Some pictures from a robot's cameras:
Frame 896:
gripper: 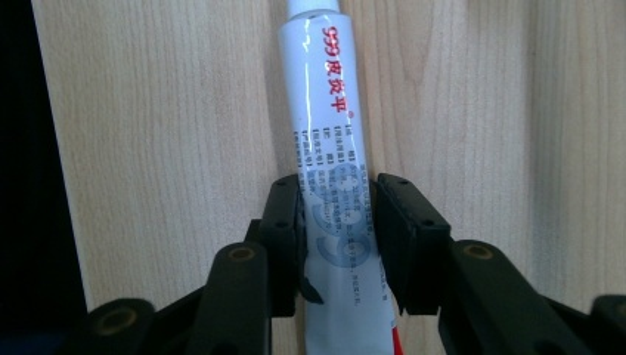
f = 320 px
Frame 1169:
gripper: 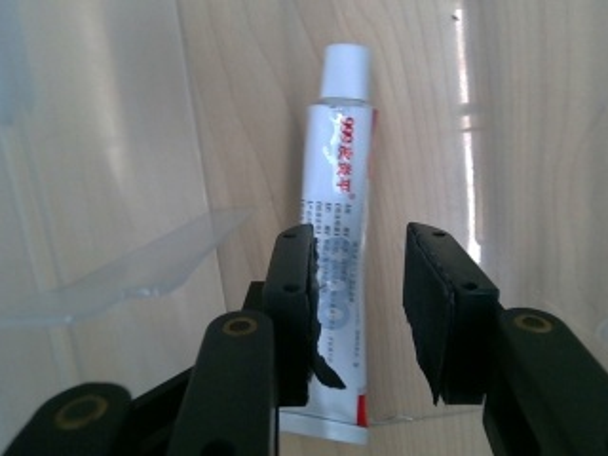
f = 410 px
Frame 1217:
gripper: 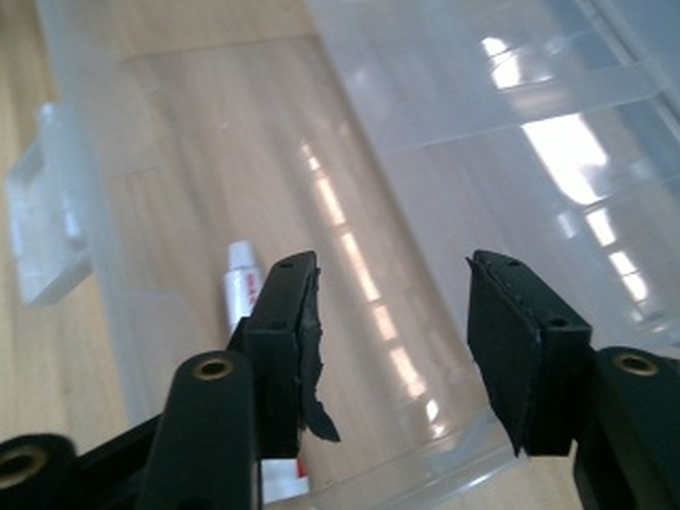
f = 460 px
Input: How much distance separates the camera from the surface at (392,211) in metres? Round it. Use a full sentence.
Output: The camera is separated from the surface at (392,211) by 0.31m.
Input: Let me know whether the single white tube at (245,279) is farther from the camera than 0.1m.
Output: Yes
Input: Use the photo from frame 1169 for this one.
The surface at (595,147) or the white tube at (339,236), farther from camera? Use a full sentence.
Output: Of the surface at (595,147) and the white tube at (339,236), the more distant from the viewpoint is the surface at (595,147).
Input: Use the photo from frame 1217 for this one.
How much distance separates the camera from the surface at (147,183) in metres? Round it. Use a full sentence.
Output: The camera's distance to the surface at (147,183) comes out to 0.29m.
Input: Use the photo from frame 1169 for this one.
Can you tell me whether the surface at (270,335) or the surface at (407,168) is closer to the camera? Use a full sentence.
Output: Between the surface at (270,335) and the surface at (407,168), the one more in the foreground is the surface at (270,335).
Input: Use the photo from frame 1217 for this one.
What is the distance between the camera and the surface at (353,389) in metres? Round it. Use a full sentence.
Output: Seen from the camera, the surface at (353,389) lies at a depth of 0.26m.
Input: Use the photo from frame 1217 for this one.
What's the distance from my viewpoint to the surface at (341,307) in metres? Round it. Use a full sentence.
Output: The distance from the camera to the surface at (341,307) is 0.28m.
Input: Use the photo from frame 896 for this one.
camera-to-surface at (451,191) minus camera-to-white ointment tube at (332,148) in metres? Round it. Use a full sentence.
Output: The extra depth of the surface at (451,191) over the white ointment tube at (332,148) is 0.03m.
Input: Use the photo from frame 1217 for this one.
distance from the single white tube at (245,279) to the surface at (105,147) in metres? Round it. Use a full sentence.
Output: As the crow flies, the single white tube at (245,279) to the surface at (105,147) is 0.13m.
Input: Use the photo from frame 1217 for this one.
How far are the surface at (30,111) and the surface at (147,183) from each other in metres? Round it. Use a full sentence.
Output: In the real scene, the surface at (30,111) and the surface at (147,183) are separated by 0.09m, point to point.
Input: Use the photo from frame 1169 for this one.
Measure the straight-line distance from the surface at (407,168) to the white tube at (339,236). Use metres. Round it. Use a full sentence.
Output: A straight line from the surface at (407,168) to the white tube at (339,236) would be 0.04m long.
